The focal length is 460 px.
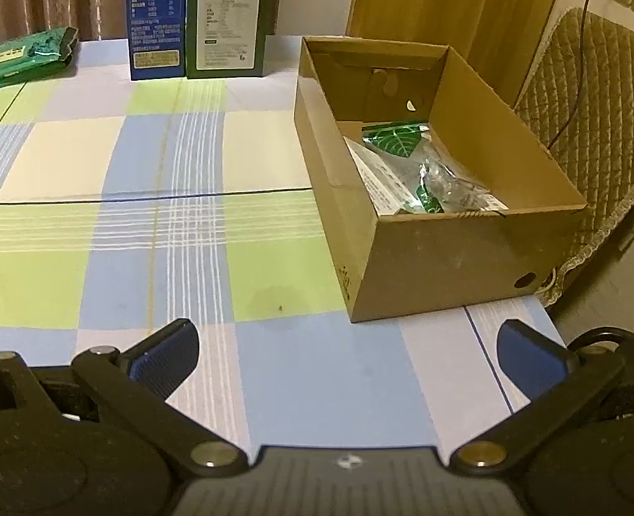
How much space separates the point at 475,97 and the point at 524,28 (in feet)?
1.937

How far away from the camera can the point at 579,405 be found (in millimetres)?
70

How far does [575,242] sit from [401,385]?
25.44 inches

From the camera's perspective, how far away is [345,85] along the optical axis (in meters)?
0.583

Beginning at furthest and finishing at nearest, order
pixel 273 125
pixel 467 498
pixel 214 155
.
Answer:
1. pixel 273 125
2. pixel 214 155
3. pixel 467 498

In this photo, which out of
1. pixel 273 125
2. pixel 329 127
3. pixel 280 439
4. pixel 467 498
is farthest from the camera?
pixel 273 125

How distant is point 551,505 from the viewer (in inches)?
1.90

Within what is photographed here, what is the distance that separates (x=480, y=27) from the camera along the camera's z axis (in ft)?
2.893

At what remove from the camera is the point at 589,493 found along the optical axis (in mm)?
48

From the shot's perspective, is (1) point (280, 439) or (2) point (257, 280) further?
(2) point (257, 280)

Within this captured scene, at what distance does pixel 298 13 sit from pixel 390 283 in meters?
1.118

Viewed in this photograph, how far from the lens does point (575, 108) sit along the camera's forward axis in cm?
75.9

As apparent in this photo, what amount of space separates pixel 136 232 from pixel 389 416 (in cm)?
30.8

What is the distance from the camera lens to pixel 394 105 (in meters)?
0.620

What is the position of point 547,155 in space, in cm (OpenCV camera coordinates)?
(23.0, -9.9, 40.6)

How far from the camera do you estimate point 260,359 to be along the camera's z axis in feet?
1.235

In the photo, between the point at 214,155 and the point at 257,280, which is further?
the point at 214,155

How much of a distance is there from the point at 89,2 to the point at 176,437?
67.72 inches

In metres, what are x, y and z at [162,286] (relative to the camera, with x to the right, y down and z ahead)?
(-0.146, 0.029, 0.414)

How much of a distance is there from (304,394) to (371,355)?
0.070m

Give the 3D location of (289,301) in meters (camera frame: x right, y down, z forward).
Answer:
(-0.026, 0.040, 0.421)

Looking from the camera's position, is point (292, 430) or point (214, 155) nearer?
point (292, 430)

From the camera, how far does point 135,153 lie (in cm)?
53.7
